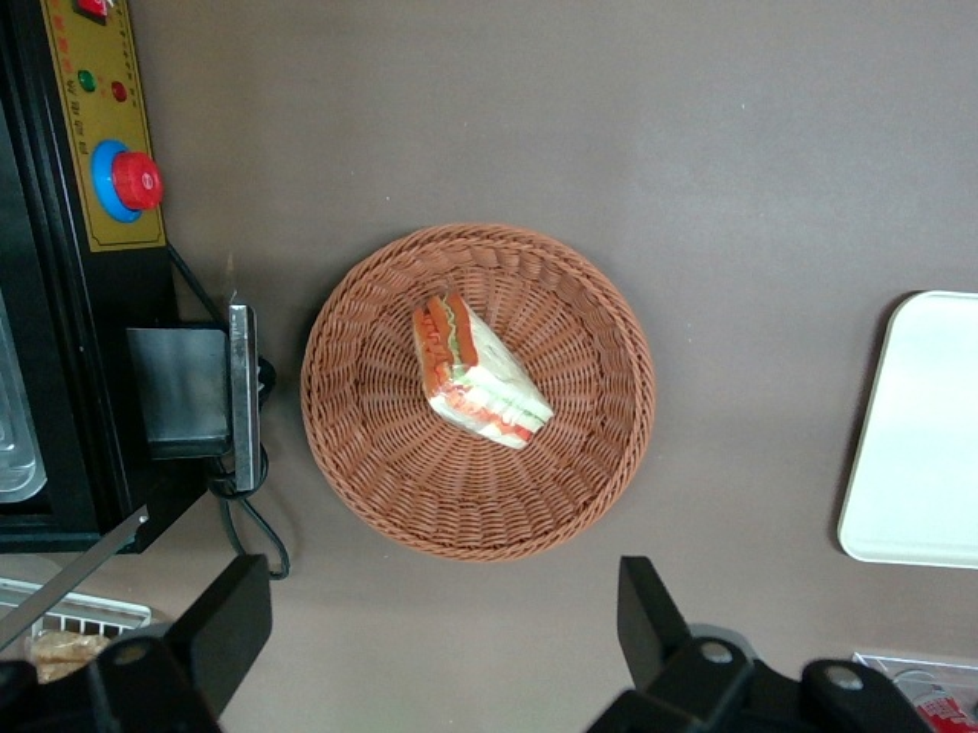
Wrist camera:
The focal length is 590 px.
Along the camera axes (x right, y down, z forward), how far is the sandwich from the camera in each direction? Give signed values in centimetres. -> (-1.1, -0.2, 40.4)
